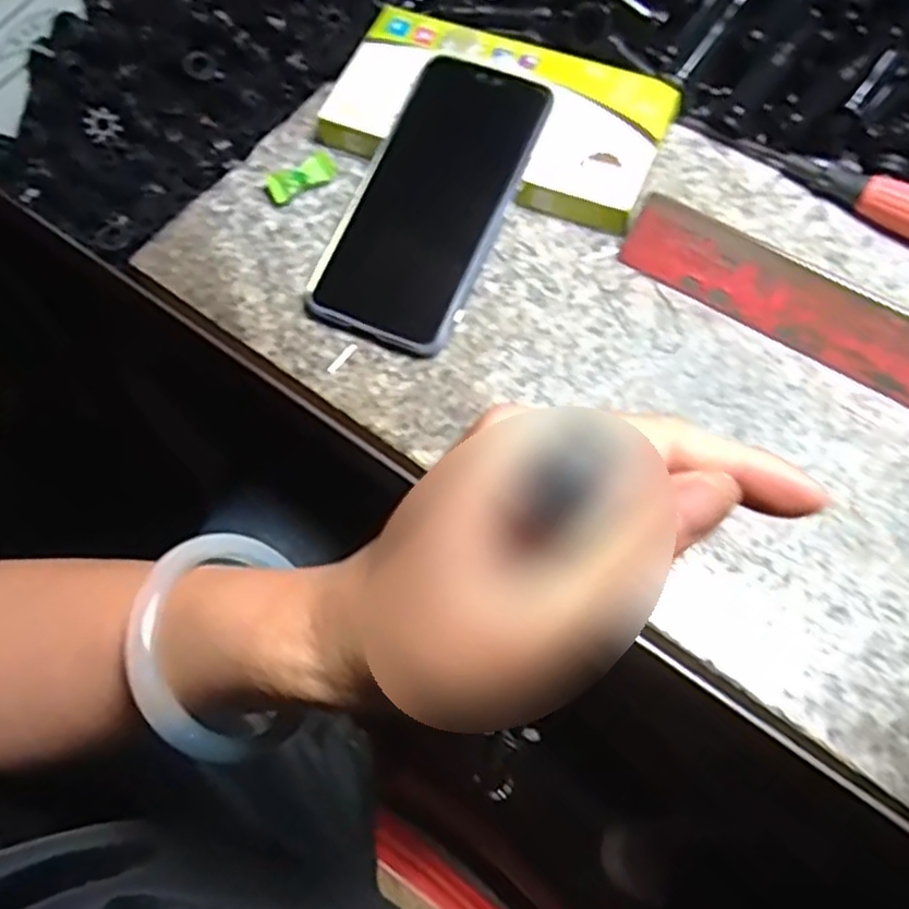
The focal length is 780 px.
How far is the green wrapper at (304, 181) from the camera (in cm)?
41.8
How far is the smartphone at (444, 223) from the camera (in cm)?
38.4
